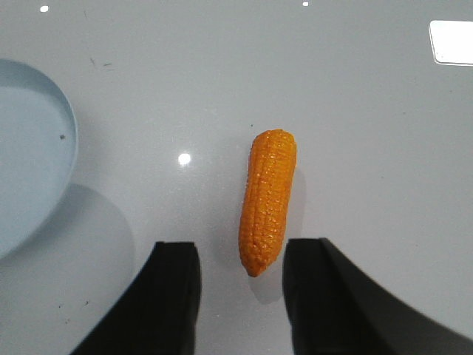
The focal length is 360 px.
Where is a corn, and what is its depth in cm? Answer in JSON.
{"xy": [271, 163], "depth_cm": 32.2}
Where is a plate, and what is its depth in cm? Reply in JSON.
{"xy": [38, 125], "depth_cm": 37.7}
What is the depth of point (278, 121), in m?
0.398
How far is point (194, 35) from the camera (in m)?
0.470
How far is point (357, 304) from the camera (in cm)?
8.1
